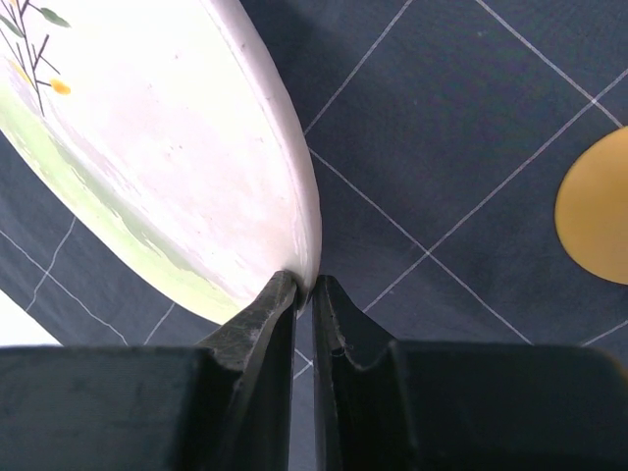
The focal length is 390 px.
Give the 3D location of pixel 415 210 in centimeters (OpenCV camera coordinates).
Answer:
(5.2, -1.1, 19.5)

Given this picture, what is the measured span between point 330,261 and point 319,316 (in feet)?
0.39

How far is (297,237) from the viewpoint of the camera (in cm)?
13.8

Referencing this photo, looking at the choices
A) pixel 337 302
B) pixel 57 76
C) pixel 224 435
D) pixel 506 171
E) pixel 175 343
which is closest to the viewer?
pixel 224 435

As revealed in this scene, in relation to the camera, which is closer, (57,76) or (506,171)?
(57,76)

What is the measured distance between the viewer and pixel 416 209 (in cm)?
19.5

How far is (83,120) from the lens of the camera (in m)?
0.16

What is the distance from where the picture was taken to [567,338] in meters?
0.19

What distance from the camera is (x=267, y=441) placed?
0.06 m

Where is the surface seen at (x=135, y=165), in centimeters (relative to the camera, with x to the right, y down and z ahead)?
(-7.6, -2.9, 16.5)

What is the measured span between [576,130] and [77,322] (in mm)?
330

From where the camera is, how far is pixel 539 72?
0.16 meters

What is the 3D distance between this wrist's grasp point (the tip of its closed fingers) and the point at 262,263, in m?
0.02

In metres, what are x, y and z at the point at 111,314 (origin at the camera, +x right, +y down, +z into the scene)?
(-0.141, 0.058, 0.269)

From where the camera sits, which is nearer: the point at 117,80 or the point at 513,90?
the point at 117,80

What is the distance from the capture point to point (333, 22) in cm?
17.9

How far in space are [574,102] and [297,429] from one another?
0.797 feet

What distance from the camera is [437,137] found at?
0.600ft

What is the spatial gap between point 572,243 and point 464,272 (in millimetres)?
50

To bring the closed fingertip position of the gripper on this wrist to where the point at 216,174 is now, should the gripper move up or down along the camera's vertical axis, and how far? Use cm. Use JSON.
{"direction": "up", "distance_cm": 4.0}

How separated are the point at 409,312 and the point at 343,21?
0.498 ft

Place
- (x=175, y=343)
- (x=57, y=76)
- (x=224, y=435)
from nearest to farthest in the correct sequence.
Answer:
(x=224, y=435)
(x=57, y=76)
(x=175, y=343)

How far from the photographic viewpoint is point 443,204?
191 mm

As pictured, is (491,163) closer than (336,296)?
No

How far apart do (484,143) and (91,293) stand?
0.27 metres

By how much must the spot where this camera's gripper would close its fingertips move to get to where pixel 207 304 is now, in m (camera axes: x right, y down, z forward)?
(-0.049, 0.017, 0.042)

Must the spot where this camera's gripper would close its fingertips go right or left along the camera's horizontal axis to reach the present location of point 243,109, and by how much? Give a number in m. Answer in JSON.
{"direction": "left", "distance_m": 0.019}
